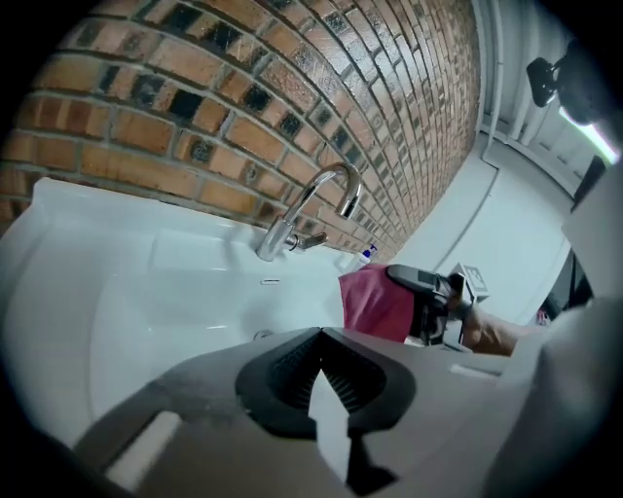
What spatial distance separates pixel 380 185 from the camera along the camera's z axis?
0.504 m

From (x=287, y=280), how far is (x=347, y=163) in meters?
0.296

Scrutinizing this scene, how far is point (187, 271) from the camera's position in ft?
0.673

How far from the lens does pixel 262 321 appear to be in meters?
0.295

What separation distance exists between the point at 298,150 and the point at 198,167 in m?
0.202

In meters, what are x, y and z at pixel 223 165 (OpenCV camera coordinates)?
(-0.166, -0.157, 0.222)

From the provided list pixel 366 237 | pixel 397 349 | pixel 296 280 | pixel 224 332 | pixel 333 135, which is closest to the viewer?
pixel 397 349

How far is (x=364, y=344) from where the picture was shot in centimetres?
7.3

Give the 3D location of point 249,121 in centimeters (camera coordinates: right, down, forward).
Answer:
(-11.0, -22.4, 19.1)

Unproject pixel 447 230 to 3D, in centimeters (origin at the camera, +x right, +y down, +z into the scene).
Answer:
(114.6, -18.4, 100.3)

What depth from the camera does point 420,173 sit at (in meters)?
0.602

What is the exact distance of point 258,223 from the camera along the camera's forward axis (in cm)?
35.0

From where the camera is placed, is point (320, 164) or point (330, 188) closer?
point (320, 164)

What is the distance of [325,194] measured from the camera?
0.412 m

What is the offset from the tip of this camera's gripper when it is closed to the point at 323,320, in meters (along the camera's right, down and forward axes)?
(0.022, 0.158, 0.313)

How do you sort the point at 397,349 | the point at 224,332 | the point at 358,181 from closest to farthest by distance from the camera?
the point at 397,349 → the point at 358,181 → the point at 224,332

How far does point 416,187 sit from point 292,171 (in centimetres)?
72.9

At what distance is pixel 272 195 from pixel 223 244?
154mm

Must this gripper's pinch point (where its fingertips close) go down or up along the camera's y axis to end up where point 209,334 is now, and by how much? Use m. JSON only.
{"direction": "down", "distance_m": 0.095}

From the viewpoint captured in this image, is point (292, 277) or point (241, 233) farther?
point (292, 277)

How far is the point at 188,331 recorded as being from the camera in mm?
183

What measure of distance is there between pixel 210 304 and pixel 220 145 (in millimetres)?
282

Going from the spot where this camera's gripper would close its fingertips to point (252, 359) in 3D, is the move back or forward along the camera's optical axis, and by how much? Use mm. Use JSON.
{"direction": "back", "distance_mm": 52}

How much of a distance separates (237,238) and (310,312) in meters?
0.275

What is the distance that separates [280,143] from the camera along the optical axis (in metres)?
0.251

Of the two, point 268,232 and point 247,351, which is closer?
point 247,351

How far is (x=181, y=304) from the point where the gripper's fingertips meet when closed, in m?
0.240
